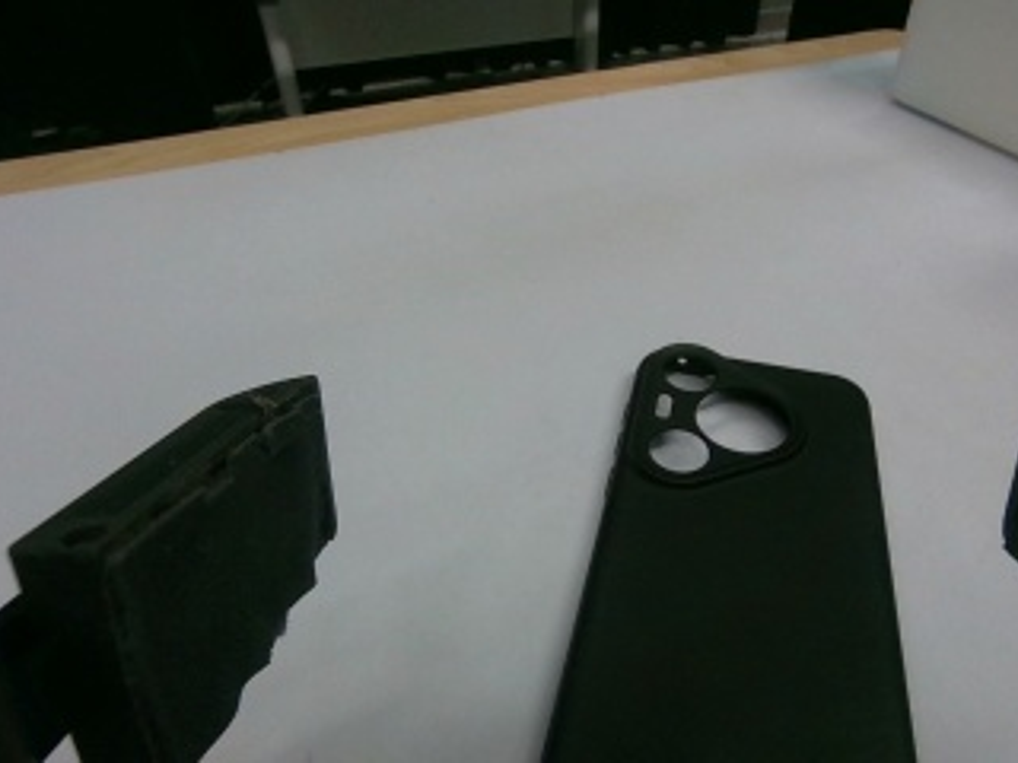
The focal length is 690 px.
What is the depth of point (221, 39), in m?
1.555
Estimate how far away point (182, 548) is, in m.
0.061
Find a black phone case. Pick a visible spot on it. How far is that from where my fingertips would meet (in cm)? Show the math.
Where the fingertips would meet: pixel (666, 394), depth ≈ 11.2 cm
Black phone case: pixel (736, 662), depth ≈ 15.6 cm
Forward = object depth - fingertip depth = 15.6 - 11.2 = 4.4 cm
Right of the fingertips ≈ 2.0 cm
Down from the fingertips ≈ 6.2 cm
Distance = √(forward² + right² + down²) = √(4.4² + 2.0² + 6.2²) = 7.9 cm
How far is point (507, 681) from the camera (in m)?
0.161
